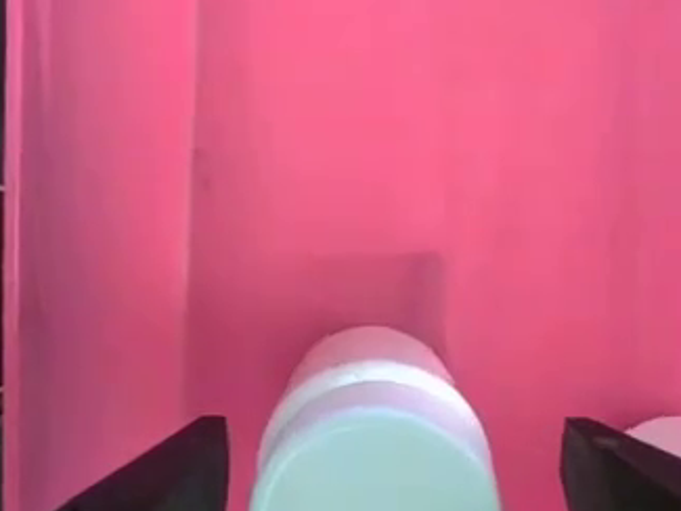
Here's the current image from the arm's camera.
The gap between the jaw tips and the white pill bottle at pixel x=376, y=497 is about 1.4cm.
